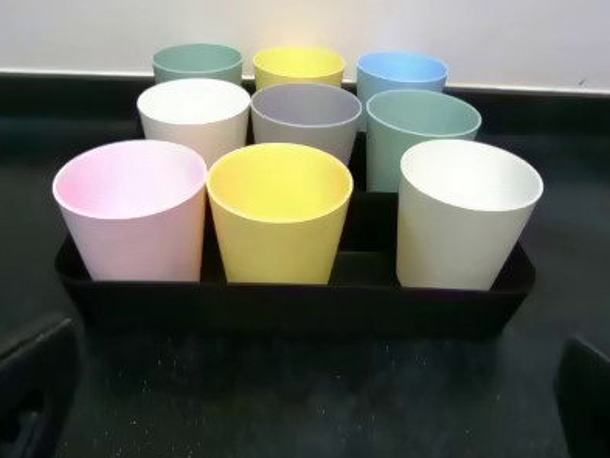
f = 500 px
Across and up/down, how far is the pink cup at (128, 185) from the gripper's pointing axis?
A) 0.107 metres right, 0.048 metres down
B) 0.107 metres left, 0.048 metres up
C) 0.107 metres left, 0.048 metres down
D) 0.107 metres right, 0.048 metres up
C) 0.107 metres left, 0.048 metres down
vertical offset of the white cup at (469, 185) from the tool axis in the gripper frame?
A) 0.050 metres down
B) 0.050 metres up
A) 0.050 metres down
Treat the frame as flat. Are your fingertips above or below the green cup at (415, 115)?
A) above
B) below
B) below
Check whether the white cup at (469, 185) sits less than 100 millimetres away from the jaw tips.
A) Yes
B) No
B) No
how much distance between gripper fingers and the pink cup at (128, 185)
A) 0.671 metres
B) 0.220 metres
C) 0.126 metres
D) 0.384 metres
B) 0.220 metres
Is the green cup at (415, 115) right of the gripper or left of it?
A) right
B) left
A) right
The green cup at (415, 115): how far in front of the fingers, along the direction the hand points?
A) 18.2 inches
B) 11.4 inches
B) 11.4 inches
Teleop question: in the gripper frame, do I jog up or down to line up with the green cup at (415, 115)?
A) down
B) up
A) down
